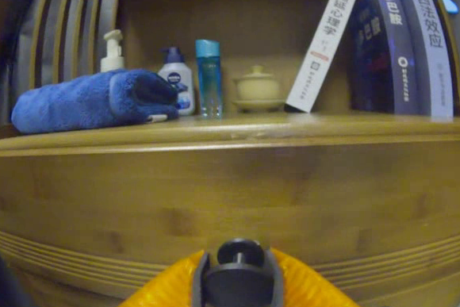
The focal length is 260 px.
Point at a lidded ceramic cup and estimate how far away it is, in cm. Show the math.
Position in the image: (258, 88)
Edge pixels: (235, 88), (280, 88)
Size in the image = 280 − 235 = 45 px
Actual size ≈ 6.7 cm
Distance from the camera = focal length × actual size ÷ size in the image = 260 × 6.7 ÷ 45 = 38.7 cm
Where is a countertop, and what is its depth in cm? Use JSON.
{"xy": [248, 128], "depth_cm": 14.8}
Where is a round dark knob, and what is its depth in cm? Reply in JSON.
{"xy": [239, 274], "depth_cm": 11.0}
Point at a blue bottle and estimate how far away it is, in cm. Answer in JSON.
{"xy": [208, 76], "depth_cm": 39.1}
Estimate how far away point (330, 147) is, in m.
0.135
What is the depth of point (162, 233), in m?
0.146
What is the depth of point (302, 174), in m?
0.138
